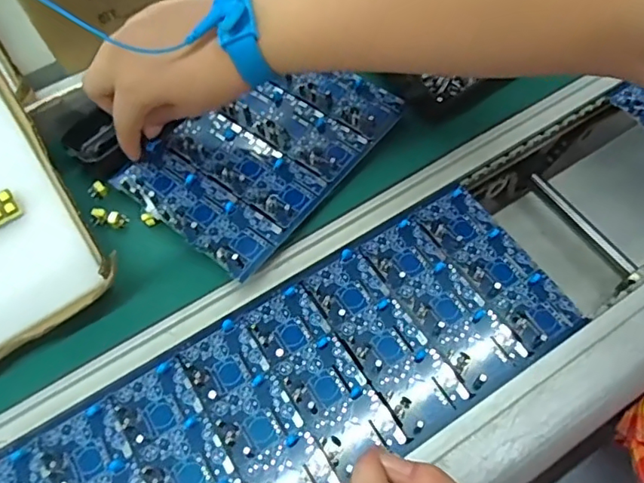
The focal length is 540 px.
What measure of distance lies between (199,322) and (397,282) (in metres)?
0.14

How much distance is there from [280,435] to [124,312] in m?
0.14

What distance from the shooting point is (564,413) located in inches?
12.72

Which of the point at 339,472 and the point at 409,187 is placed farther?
the point at 409,187

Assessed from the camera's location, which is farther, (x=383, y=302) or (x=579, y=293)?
(x=579, y=293)

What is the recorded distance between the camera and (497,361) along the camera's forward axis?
0.35m

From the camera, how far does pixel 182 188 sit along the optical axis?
0.39 meters

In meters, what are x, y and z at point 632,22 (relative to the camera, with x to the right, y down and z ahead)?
(0.152, -0.107, 0.263)

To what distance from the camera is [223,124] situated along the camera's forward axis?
418 millimetres

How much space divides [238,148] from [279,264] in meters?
0.10

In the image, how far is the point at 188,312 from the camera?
37.2 cm

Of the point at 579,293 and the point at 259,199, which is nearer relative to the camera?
the point at 259,199

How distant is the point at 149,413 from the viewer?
13.64 inches

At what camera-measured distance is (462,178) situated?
16.67 inches

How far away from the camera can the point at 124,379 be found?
35.6cm

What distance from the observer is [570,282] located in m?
0.49

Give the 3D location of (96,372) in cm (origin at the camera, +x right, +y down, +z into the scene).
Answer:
(-14.9, 8.7, 35.5)

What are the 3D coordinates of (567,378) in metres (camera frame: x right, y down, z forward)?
(0.152, 0.085, 0.332)

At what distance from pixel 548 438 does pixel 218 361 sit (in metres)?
0.21

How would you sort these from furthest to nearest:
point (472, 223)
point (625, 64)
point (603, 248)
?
point (603, 248), point (472, 223), point (625, 64)

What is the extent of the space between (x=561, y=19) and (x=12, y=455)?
1.332 feet

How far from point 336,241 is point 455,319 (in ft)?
0.33

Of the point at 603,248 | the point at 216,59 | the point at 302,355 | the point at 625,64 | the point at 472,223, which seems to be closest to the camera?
the point at 625,64
